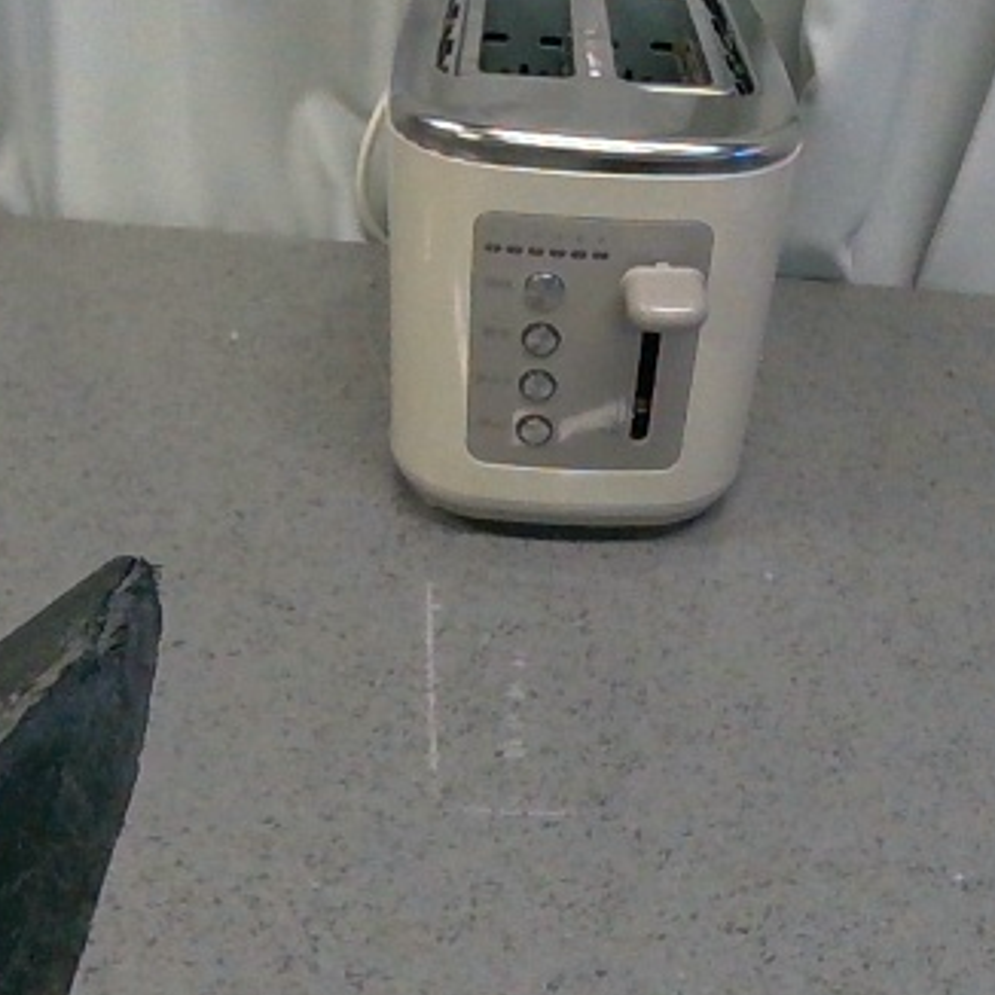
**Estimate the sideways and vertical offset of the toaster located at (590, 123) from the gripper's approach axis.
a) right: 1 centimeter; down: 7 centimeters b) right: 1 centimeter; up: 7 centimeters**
a) right: 1 centimeter; down: 7 centimeters

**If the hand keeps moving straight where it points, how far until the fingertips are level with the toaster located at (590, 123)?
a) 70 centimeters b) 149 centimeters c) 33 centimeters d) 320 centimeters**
c) 33 centimeters

